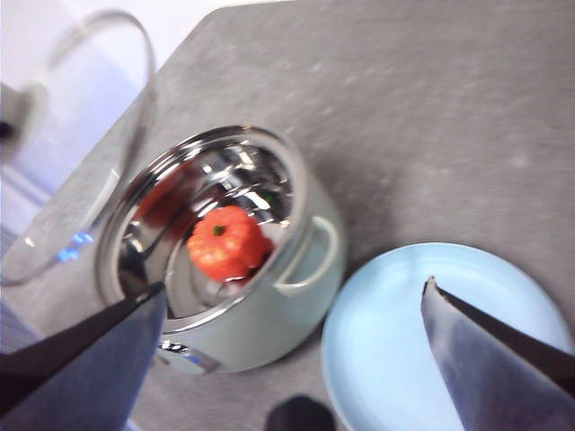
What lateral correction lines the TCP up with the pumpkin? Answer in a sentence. Lining my fingers up with the pumpkin takes a sideways move of 65 millimetres to the left.
